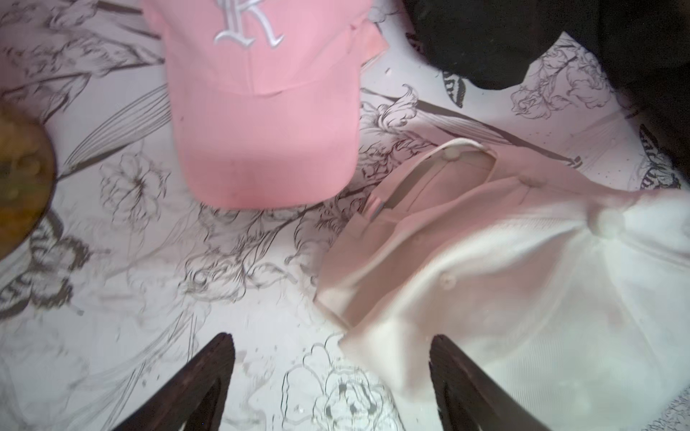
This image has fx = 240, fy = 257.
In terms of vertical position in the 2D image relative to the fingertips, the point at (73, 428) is further down.
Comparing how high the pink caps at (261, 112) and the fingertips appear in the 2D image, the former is higher.
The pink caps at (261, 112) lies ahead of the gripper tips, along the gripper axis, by 12 centimeters.
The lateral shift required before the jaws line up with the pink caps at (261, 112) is 5 centimeters to the left.
